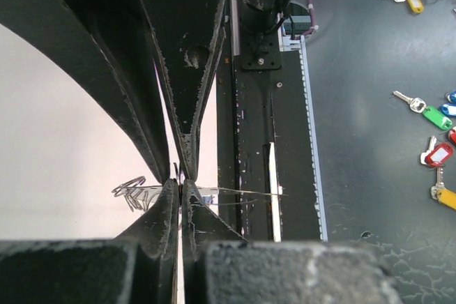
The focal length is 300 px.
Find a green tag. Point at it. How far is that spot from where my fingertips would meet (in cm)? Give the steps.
Where the fingertips would meet: pixel (181, 184), depth ≈ 14.9 cm
Green tag: pixel (434, 116), depth ≈ 48.6 cm
Forward = object depth - fingertip depth = 48.6 - 14.9 = 33.7 cm
Right of the fingertips ≈ 41.1 cm
Down from the fingertips ≈ -7.2 cm
Total distance = sqrt(forward^2 + right^2 + down^2) = sqrt(33.7^2 + 41.1^2 + (-7.2)^2) = 53.6 cm
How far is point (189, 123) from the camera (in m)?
0.115
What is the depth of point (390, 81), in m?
0.512
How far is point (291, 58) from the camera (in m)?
0.536
